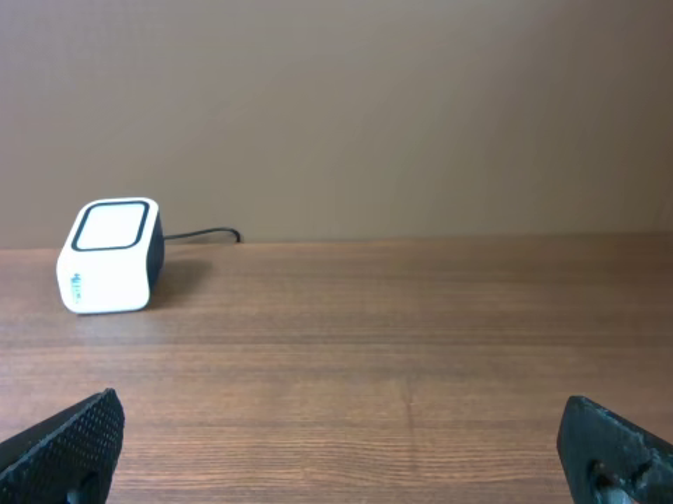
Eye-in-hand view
Input: The spot at pixel x=633, y=153 and the spot at pixel x=100, y=361: which is further from the camera? Reply in plain English.
Output: When the spot at pixel x=633, y=153 and the spot at pixel x=100, y=361 are compared by camera distance, the farther is the spot at pixel x=633, y=153.
Input: What's the z-distance of the spot at pixel x=610, y=28 from the camera in centimetres? Reply in plain English.
Output: Measured from the camera, the spot at pixel x=610, y=28 is 51.8 cm away.
Input: From this vantage point, how far off is the spot at pixel x=379, y=213 in centimetres? Reply in plain English.
Output: The distance between the camera and the spot at pixel x=379, y=213 comes out to 61.8 cm.
Input: I'd like the distance from the camera to the spot at pixel x=375, y=408. (Unit: centimetres) Reply in plain English.
Output: The distance between the camera and the spot at pixel x=375, y=408 comes out to 34.8 cm.
Input: How far from the camera would you say the spot at pixel x=529, y=422 is in centimetres? Reply in plain English.
Output: Relative to the camera, the spot at pixel x=529, y=422 sits at a depth of 33.2 cm.
Input: Camera distance of the spot at pixel x=349, y=41 in centimetres? Reply in plain English.
Output: The spot at pixel x=349, y=41 appears at a camera distance of 52.2 cm.
Input: The spot at pixel x=375, y=408 to the spot at pixel x=529, y=422, how far in centimetres? Reply in plain English.
Output: The actual distance between the spot at pixel x=375, y=408 and the spot at pixel x=529, y=422 is close to 11.4 cm.
